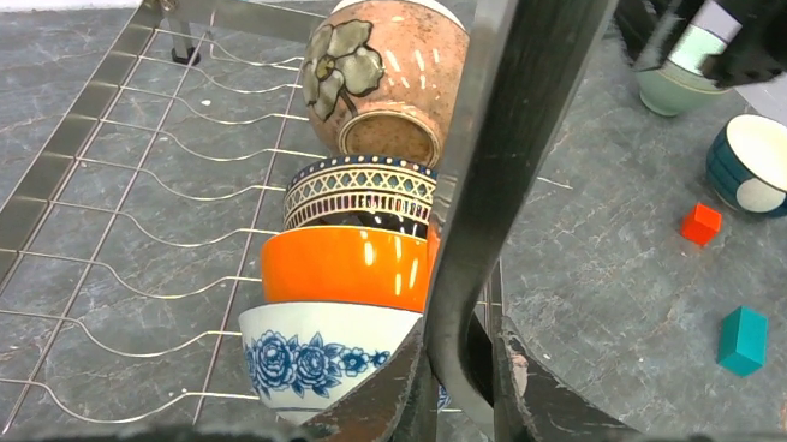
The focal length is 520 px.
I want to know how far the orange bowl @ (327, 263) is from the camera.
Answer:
236 mm or so.
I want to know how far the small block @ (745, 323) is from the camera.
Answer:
424 mm or so.
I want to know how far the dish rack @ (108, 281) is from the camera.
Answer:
346 mm or so.
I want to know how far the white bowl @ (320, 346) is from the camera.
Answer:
223 mm or so.
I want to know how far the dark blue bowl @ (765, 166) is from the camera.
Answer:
523 mm or so.
